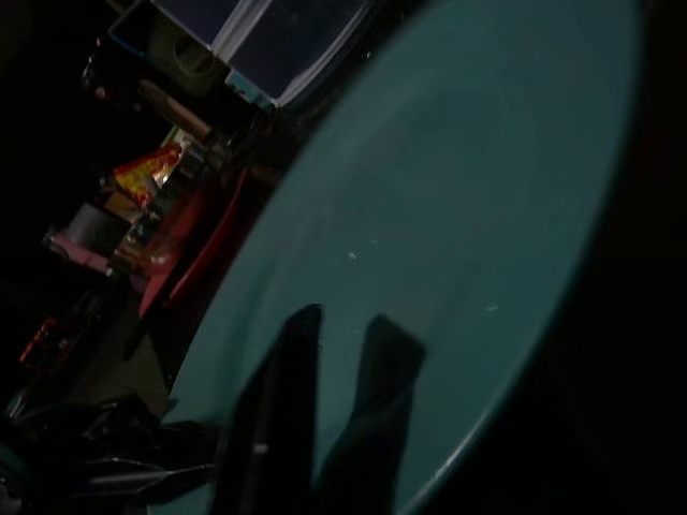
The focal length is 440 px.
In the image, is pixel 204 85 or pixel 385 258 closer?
pixel 385 258

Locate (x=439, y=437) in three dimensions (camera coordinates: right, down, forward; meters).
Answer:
(0.015, 0.030, 0.068)

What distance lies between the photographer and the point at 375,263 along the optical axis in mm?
153

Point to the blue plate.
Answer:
(451, 216)

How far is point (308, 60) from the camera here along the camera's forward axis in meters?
0.558

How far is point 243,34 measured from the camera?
50.6 centimetres

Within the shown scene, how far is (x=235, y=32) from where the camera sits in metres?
0.510

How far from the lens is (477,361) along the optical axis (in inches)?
2.92

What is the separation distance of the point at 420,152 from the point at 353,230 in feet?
0.141

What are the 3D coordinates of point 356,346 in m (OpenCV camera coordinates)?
(0.004, 0.028, 0.124)

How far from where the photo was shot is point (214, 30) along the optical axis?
546 mm

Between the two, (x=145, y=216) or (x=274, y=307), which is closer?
(x=274, y=307)

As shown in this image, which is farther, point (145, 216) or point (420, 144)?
point (145, 216)

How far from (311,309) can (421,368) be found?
0.121 ft

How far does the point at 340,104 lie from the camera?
0.224m

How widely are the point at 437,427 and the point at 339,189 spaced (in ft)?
0.520

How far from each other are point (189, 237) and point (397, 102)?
0.366 metres

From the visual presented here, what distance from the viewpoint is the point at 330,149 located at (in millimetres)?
231
